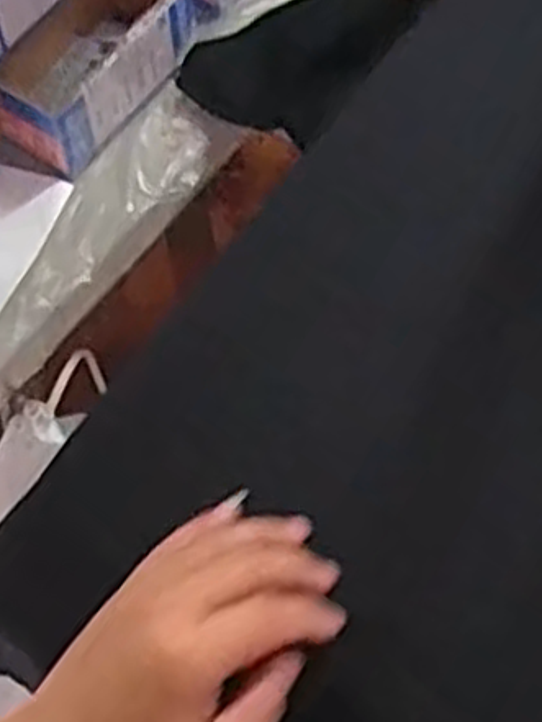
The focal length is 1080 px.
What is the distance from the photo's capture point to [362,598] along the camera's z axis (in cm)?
50.6

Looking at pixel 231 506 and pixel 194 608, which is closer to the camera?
pixel 194 608

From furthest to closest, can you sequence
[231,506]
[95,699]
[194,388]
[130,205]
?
[130,205], [194,388], [231,506], [95,699]

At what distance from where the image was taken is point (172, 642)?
44.0 cm

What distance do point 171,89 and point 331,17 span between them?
0.435 feet

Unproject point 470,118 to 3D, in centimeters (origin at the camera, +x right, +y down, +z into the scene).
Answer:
(11.4, -13.9, 61.8)

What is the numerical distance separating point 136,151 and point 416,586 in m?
0.42

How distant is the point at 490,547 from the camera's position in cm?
50.8

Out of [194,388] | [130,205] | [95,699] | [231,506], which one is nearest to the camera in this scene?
[95,699]

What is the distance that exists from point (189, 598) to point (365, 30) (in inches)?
19.45

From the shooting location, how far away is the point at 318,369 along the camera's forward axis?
604 millimetres

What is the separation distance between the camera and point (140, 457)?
1.920ft

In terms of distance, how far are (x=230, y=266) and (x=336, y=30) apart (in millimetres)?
296

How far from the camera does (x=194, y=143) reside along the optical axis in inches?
31.07

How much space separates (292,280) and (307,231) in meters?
0.03

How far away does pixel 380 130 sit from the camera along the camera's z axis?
604 millimetres

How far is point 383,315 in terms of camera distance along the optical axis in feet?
2.00

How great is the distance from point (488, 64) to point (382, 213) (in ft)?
0.36

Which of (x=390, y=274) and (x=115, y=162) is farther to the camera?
(x=115, y=162)

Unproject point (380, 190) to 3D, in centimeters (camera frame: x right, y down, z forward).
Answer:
(6.1, -9.6, 60.5)

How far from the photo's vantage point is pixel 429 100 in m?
0.61

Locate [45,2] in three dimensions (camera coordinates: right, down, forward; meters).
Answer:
(-0.157, -0.249, 0.735)

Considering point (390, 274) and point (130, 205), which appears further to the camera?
point (130, 205)
